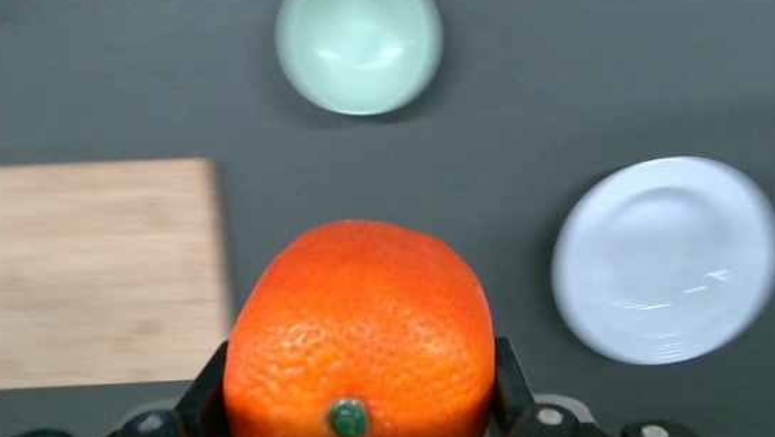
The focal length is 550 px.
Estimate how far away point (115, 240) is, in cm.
56.0
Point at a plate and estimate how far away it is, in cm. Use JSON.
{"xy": [668, 257], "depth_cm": 57.5}
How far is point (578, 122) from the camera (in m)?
0.560
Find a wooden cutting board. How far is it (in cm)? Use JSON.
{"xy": [88, 275], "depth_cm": 56.7}
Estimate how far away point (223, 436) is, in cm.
13.3
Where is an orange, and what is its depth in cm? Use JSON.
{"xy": [361, 363], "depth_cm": 11.6}
